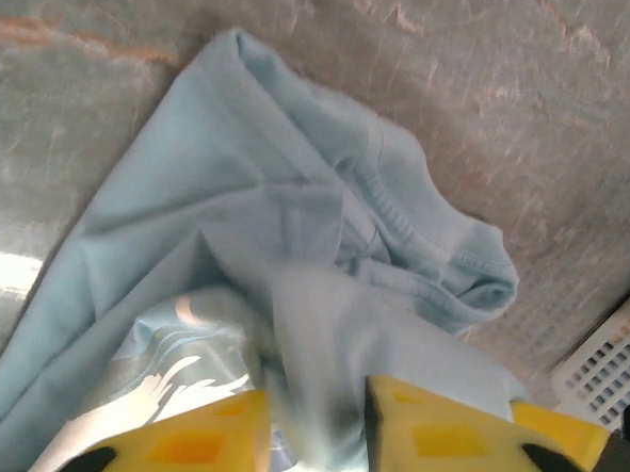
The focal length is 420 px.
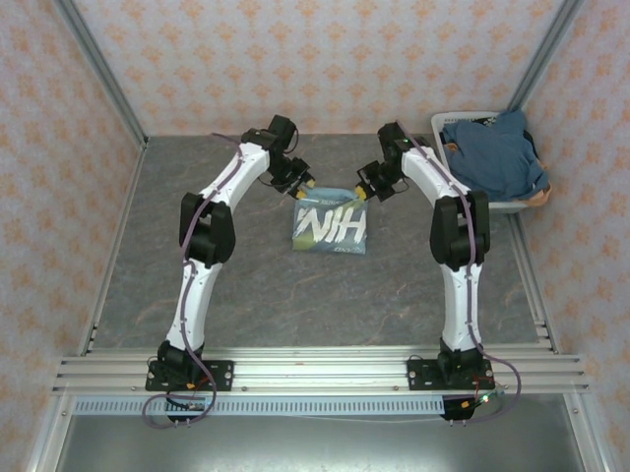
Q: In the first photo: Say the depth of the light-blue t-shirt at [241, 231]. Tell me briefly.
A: Looks like 13.6 centimeters.
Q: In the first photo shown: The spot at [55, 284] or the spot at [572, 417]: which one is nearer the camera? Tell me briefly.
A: The spot at [55, 284] is closest.
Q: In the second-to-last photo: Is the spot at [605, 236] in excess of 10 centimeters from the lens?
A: Yes.
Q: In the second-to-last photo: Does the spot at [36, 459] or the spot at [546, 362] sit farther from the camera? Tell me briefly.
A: The more distant is the spot at [546, 362].
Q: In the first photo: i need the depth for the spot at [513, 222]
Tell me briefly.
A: Looks like 23.7 centimeters.
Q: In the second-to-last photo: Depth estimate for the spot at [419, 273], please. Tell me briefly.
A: The camera is 19.6 centimeters from the spot at [419, 273].
